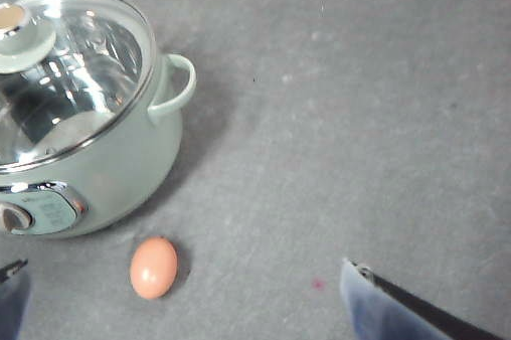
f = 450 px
**After flipping this image so top swaps with bottom, is the lid near (40,74) on the right or left?**
left

**Pulling the small brown-orange egg near (154,262) toward the side edge of the photo it's closest to: right or left?**
left

**If the small brown-orange egg near (154,262) were moved halfway toward the lid near (40,74), would it then be right of the lid near (40,74) in the camera's view?**
yes

